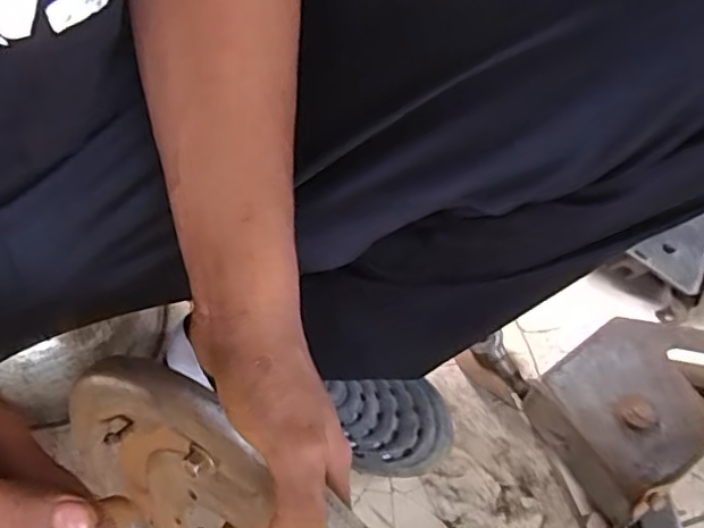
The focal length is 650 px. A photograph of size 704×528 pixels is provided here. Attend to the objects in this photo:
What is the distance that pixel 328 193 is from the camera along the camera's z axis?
0.35m

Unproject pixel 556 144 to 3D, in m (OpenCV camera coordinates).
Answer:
(0.087, -0.049, 0.305)

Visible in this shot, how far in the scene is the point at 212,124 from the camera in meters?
0.30

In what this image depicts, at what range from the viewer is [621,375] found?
60.2cm

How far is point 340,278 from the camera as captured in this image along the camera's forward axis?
1.374ft

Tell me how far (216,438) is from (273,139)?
0.14m

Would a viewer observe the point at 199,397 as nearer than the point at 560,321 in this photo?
Yes

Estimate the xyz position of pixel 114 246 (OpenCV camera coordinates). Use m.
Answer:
(-0.141, -0.009, 0.375)

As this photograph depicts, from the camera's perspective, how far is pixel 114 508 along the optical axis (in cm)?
26.9

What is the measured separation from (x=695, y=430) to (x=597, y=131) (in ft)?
1.23

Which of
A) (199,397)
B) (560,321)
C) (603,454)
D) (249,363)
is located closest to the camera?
(249,363)

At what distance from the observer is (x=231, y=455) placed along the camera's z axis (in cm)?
30.2

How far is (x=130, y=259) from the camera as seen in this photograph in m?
0.38

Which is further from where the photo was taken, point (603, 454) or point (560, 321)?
point (560, 321)

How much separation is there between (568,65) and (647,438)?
1.232 feet

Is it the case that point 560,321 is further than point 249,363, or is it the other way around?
point 560,321

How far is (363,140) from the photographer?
33.9 centimetres

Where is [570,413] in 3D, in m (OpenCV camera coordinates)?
(0.186, 0.132, 0.574)

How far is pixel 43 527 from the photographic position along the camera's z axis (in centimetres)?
24.9

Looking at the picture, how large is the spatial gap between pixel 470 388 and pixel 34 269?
1.404 feet

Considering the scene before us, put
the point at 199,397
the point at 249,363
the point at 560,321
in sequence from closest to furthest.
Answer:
1. the point at 249,363
2. the point at 199,397
3. the point at 560,321

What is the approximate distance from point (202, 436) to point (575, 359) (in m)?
0.41

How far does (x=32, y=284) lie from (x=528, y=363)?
48.5 centimetres
